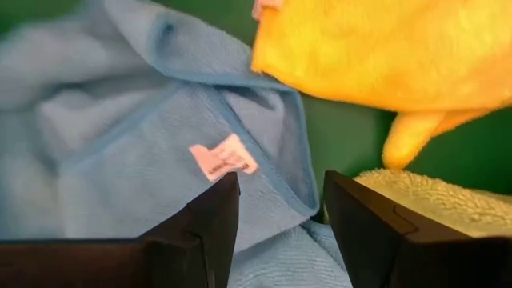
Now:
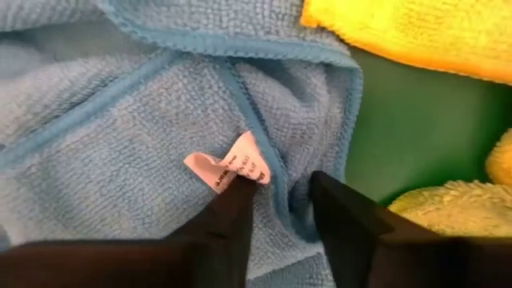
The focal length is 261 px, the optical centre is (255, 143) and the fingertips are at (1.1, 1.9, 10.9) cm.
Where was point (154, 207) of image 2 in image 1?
[166, 193]
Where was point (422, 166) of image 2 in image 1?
[347, 162]
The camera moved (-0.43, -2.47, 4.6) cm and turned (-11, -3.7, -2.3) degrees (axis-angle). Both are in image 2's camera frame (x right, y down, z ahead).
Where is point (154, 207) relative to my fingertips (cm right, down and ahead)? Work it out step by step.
Match in image 1: (166, 193)
Lens distortion: small
With the camera's turn undone = (166, 193) rotated by (11, 3.7, 2.3) degrees = (185, 139)
Shift in y = 139 − 207 = -68 px
Pixels from centre = 139 − 143 = -4 px
Depth = (focal length × move down − pixels from centre × move ahead) / shift = (261 × (-2.47) − (-4) × 4.6) / (-68) = (-644.67 − (-18.4)) / (-68) = -626.27 / (-68) = 9.2 cm
Right of the camera = (x − centre x) × depth / focal length = (154 − 255) × 9.2 / 261 = -3.6 cm
Down from the camera = (y − centre y) × depth / focal length = (207 − 143) × 9.2 / 261 = 2.3 cm
Offset = (right, down, depth) − fingertips = (-3.6, 2.3, 9.2) − (1.1, 1.9, 10.9) = (-4.7, 0.4, -1.7) cm
Between the fingers? maybe
